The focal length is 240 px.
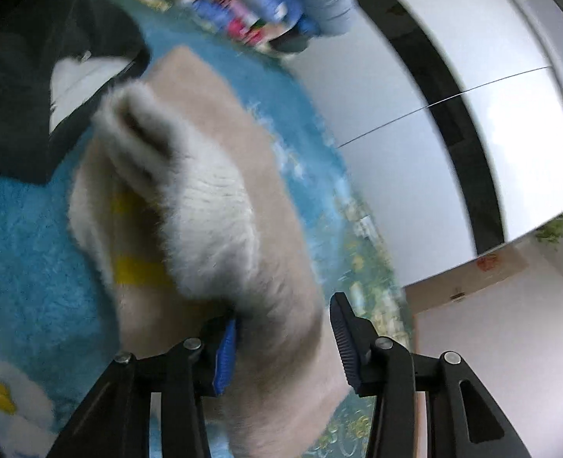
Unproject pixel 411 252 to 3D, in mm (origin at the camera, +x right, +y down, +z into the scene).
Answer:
(833, 144, 1362)

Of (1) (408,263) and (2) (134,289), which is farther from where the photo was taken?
(1) (408,263)

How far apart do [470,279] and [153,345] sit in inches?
123.70

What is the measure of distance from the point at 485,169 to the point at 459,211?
0.322 m

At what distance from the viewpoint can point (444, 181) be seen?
1.130 m

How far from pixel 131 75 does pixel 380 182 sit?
1305 mm

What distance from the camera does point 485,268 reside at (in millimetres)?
2091

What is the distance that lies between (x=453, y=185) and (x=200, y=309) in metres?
1.485

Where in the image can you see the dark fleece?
(35,68)

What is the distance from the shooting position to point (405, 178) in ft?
3.954

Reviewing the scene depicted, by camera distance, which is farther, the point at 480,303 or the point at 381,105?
the point at 480,303

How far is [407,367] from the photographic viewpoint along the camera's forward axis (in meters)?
0.059

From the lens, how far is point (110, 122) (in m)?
0.093

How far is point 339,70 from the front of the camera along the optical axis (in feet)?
3.516

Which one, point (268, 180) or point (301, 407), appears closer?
point (301, 407)

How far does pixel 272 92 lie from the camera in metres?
0.594

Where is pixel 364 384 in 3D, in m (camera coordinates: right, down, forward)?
(0.026, 0.049, 0.060)

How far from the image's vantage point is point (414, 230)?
1.303 metres

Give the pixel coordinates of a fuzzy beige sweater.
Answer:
(218, 211)
